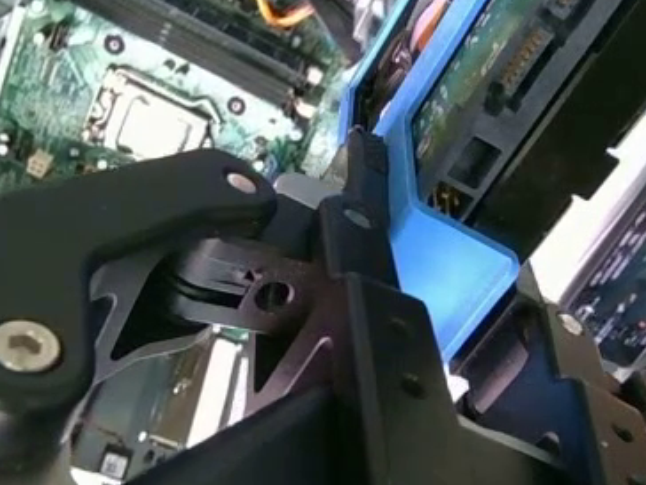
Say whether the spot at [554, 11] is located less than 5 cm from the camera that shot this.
No
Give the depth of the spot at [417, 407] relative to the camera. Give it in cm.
7.9 cm
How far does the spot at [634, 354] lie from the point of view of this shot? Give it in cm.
51.0 cm
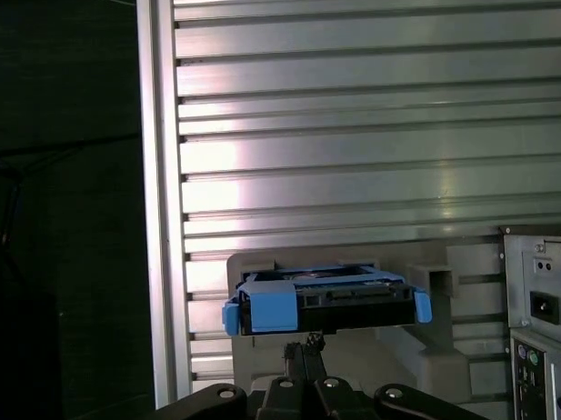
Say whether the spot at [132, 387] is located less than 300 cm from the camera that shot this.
Yes
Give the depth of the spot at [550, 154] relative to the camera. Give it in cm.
36.3 cm
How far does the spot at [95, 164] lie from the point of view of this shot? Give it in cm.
114.7 cm
